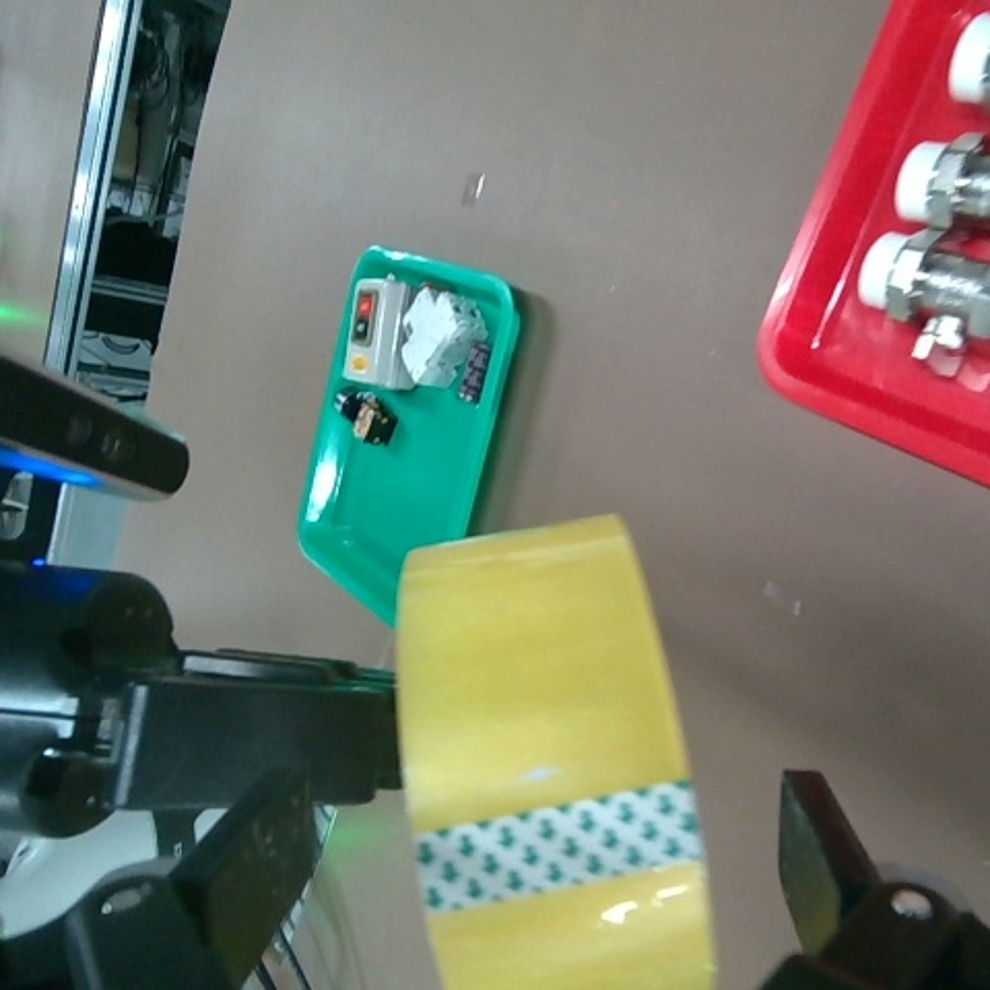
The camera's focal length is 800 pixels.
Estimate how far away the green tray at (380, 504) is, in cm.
76.8
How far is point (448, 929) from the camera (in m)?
0.148
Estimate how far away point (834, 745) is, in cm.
48.2
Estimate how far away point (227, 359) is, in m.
1.081
